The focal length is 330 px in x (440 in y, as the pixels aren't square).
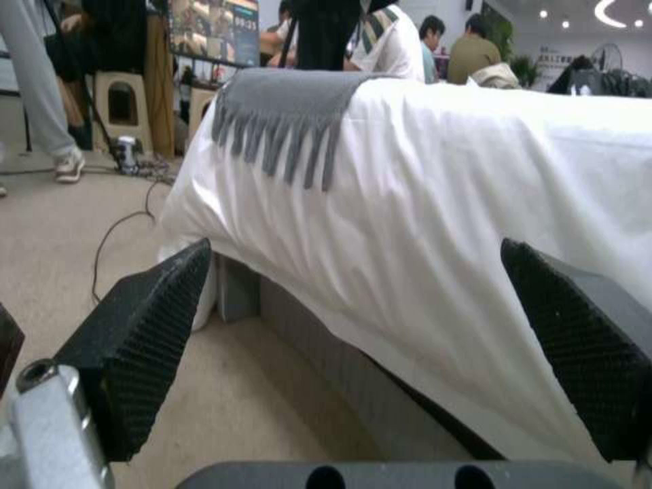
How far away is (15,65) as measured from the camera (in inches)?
59.19

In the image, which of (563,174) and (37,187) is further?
(37,187)

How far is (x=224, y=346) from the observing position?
89.4 centimetres

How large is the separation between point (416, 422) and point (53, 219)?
153.9 centimetres

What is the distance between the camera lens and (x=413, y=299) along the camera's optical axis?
43.2 cm

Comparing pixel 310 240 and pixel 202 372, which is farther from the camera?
pixel 202 372

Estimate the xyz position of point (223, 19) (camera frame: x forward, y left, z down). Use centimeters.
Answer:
(213.0, 67.7, -110.2)

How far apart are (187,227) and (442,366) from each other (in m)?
0.694

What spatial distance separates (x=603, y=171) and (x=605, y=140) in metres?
0.024

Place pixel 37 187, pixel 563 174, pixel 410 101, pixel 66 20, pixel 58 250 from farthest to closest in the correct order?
pixel 66 20
pixel 37 187
pixel 58 250
pixel 410 101
pixel 563 174

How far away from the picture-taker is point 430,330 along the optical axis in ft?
1.383

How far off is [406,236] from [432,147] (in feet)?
0.296

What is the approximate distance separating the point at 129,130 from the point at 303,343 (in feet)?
7.148

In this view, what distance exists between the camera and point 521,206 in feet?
1.121

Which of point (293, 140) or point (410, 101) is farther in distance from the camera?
point (293, 140)

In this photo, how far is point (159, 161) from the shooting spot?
7.691ft

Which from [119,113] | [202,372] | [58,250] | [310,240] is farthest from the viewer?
[119,113]

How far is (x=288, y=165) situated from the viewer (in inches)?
24.03

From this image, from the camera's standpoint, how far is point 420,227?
0.417 meters

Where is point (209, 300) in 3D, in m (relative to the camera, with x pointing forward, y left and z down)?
(0.948, 0.340, 0.119)

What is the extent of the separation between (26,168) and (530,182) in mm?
2334

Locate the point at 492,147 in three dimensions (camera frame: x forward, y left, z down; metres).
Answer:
(0.368, -0.183, -0.083)

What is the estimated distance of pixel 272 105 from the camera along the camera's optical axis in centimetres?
66.7
